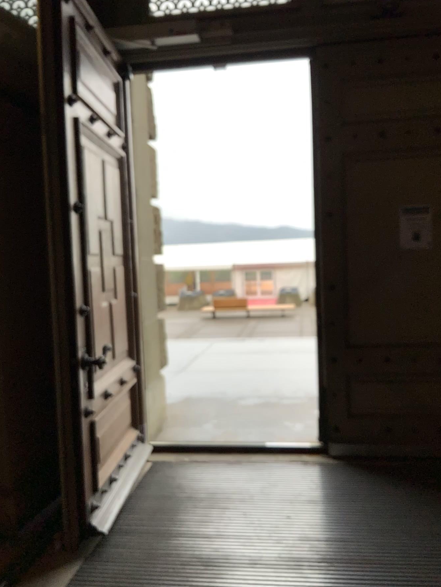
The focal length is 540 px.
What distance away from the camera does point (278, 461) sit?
12.5ft

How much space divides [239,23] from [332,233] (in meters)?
1.60

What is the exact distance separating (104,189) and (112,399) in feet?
4.28

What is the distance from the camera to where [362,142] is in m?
3.73

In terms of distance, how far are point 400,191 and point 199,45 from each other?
1722mm

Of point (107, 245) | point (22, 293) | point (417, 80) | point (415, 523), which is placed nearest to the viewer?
point (415, 523)

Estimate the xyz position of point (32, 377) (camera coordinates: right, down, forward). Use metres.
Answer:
(-1.13, 0.51, 3.25)

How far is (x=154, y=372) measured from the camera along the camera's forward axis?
4.75 meters

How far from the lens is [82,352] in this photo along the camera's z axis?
2754 millimetres

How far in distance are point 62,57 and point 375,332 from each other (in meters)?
2.63

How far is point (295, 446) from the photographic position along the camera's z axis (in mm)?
4010

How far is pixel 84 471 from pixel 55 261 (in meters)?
1.08

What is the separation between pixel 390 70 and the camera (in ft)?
12.0

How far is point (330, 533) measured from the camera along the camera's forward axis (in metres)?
2.78

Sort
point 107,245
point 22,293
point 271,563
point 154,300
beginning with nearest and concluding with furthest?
1. point 271,563
2. point 22,293
3. point 107,245
4. point 154,300

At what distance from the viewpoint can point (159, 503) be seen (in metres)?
3.21

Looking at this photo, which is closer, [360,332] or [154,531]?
[154,531]

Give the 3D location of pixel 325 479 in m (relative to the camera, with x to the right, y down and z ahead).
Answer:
(0.68, 1.20, 3.47)

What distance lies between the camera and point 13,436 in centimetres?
306

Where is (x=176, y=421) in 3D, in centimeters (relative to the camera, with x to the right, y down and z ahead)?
(-38, 112, 467)

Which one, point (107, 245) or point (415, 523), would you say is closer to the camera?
point (415, 523)

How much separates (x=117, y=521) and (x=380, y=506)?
1489 millimetres

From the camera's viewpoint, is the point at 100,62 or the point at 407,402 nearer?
the point at 100,62
